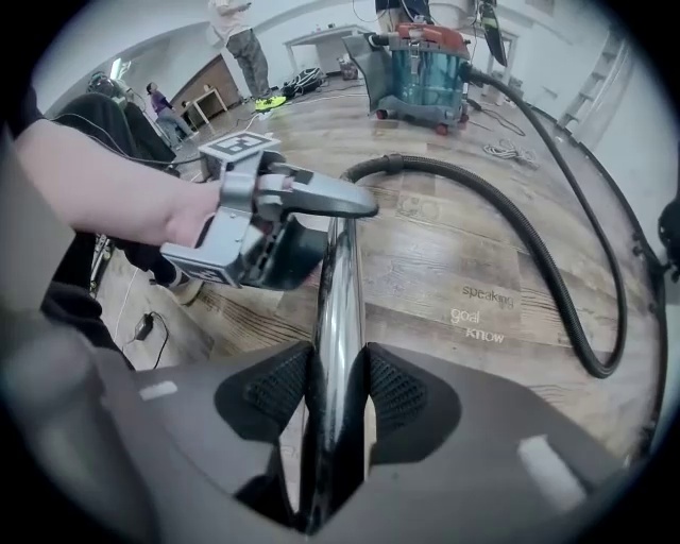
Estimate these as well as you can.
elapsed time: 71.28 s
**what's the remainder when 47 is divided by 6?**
The remainder is 5, since 6 times 7 is 42.

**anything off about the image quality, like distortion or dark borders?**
Fisheye distortion with dark corners

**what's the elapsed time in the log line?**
71.28 s

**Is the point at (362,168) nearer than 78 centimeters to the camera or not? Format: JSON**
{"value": true}

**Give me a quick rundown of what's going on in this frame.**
Gripper jaws at the bottom are holding a shiny metal tube, and a person's hand wearing a grey gripper-like device with a printed marker is next to it. A dark ribbed hose curves across a wood-look floor, and a red and teal vacuum-like machine on wheels sits further back. A few people are in the background, along with some cables and a table.

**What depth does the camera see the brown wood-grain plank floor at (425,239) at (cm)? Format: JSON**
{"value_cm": 30.7}

